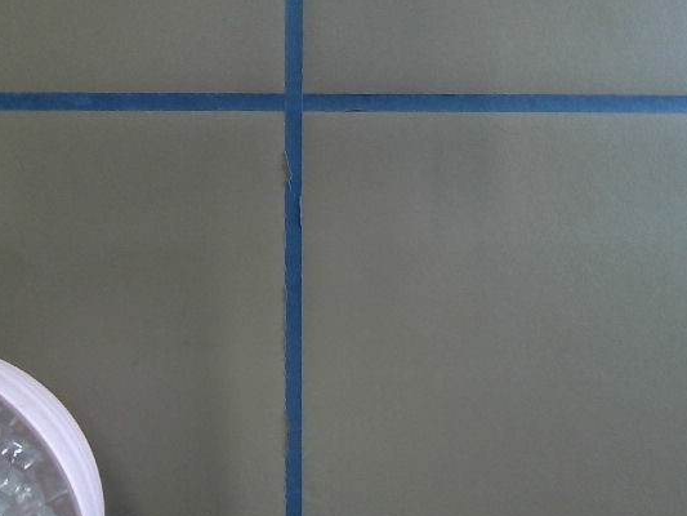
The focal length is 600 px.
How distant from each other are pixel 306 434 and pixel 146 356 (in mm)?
105

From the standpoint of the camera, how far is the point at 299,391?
0.35 m

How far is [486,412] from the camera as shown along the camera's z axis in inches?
14.08

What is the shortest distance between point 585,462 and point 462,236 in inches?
6.14

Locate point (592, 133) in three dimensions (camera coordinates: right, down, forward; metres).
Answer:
(0.145, -0.072, 0.352)

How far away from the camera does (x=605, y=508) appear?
1.194 ft

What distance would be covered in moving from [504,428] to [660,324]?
112mm

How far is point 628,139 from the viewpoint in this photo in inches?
13.90

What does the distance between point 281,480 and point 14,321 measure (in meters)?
0.18

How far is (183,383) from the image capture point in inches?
13.70

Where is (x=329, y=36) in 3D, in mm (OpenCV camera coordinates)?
(-8, -126, 342)

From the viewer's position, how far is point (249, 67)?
34.1 centimetres

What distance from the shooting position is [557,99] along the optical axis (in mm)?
350

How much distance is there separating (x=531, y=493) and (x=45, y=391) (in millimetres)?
281

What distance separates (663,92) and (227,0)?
0.26 m

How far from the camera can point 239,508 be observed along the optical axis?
0.35m

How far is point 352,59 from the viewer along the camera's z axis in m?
0.34

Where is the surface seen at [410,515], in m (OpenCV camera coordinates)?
(0.040, 0.155, 0.358)
